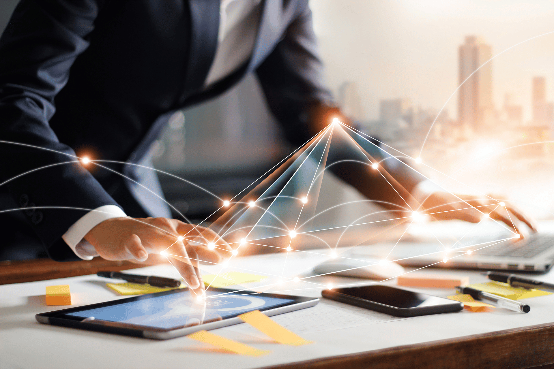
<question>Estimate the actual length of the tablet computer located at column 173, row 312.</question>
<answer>0.259 m</answer>
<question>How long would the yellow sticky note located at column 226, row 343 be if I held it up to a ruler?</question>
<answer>0.068 m</answer>
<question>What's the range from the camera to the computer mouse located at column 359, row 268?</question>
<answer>0.792 m</answer>
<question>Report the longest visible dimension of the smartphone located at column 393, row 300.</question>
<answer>0.139 m</answer>
